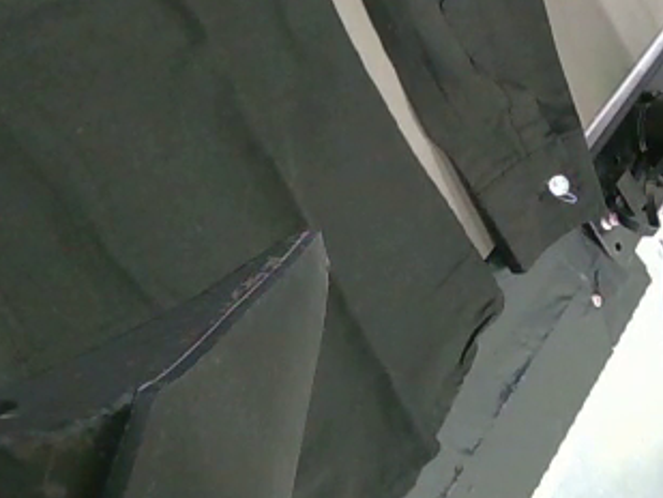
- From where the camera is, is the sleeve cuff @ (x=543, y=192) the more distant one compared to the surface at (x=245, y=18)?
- Yes.
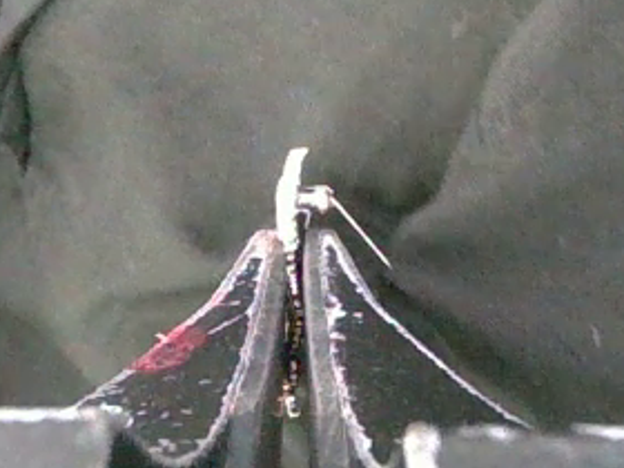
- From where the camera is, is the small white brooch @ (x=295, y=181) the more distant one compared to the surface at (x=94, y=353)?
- No.
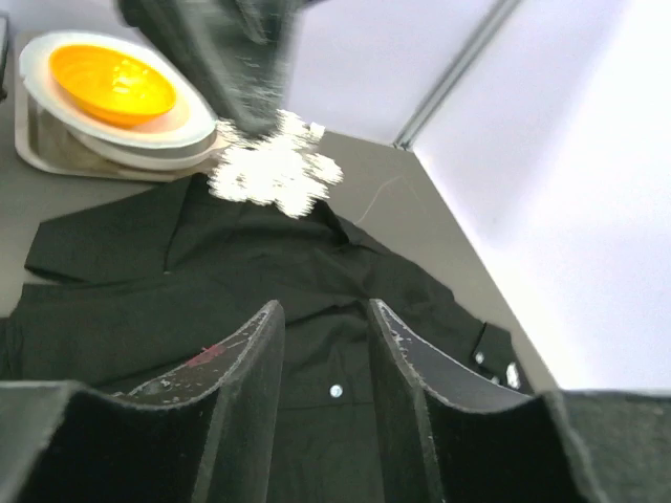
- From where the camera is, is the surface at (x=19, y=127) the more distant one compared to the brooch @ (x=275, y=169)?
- Yes.
